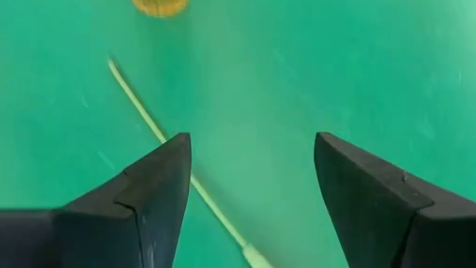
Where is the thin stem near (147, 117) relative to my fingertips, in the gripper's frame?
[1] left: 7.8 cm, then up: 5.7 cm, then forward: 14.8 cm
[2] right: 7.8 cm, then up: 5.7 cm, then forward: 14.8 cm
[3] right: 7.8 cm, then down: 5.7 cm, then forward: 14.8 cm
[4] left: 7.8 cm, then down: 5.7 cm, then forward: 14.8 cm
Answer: 4
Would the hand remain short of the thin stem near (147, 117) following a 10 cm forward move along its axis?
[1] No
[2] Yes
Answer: 2
